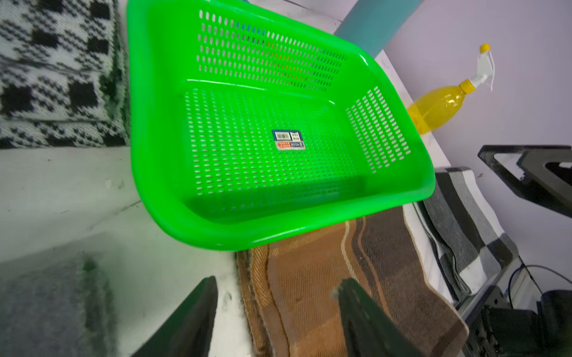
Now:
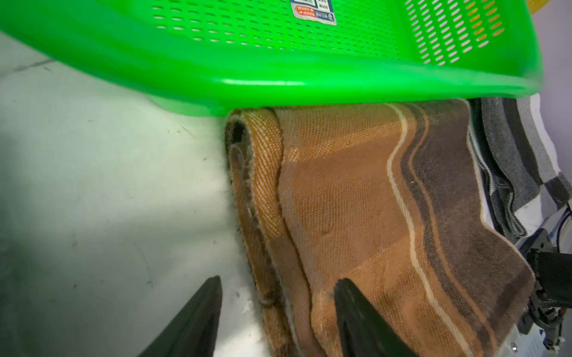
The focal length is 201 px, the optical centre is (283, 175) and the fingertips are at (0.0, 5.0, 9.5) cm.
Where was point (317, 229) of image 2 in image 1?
[293, 298]
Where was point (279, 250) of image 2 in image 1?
[268, 314]
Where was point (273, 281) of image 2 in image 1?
[265, 338]
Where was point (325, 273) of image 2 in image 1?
[298, 330]
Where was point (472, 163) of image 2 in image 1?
[411, 237]
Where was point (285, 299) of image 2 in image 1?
[272, 348]
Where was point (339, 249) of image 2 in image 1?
[308, 312]
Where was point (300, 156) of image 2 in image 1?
[279, 252]
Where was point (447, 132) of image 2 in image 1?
[383, 219]
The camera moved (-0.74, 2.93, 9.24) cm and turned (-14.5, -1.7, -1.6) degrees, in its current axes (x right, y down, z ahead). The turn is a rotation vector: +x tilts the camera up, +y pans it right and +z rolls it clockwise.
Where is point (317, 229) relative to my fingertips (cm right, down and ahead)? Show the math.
In image 1: (293, 298)
Lens distortion: small
Without the rotation = (293, 298) rotated by (14.5, 1.7, 1.6) degrees = (295, 237)
Shift in x = 295 − 317 = -22 px
Pixels from centre = 295 − 283 = 12 px
Depth = (focal length × move right − pixels from centre × move ahead) / shift = (201 × (-0.74) − 12 × 9.24) / (-22) = (-148.74 − 110.88) / (-22) = -259.62 / (-22) = 11.8 cm
Right of the camera ≈ 2.0 cm
Down from the camera ≈ 3.0 cm
Offset = (right, down, depth) − fingertips = (2.0, 3.0, 11.8) − (0.0, 5.0, 9.5) = (2.0, -2.0, 2.3) cm
Between the fingers? no
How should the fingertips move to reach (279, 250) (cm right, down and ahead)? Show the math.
In image 1: (268, 314)
Lens distortion: small
Without the rotation = (268, 314) rotated by (14.5, 1.7, 1.6) degrees = (273, 248)
Shift in x = 273 − 279 = -6 px, too small to triangulate
Depth ≈ 11.8 cm
Right of the camera ≈ -0.2 cm
Down from the camera ≈ 4.1 cm
Offset = (right, down, depth) − fingertips = (-0.2, 4.1, 11.8) − (0.0, 5.0, 9.5) = (-0.2, -0.9, 2.3) cm
Between the fingers? no
